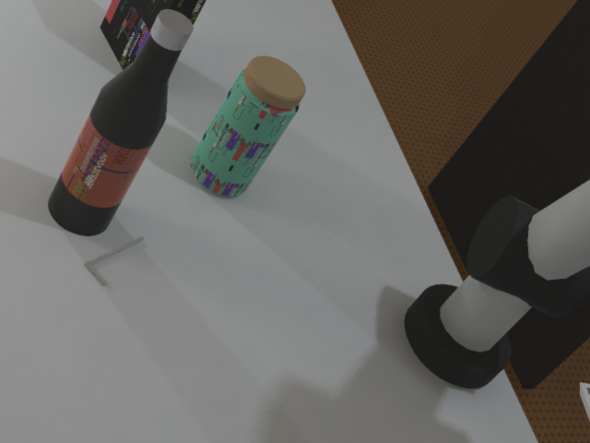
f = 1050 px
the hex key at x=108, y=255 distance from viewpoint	95 cm
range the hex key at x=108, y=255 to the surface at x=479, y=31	307 cm
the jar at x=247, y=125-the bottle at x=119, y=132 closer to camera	the bottle
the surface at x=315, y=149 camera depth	123 cm
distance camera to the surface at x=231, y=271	102 cm
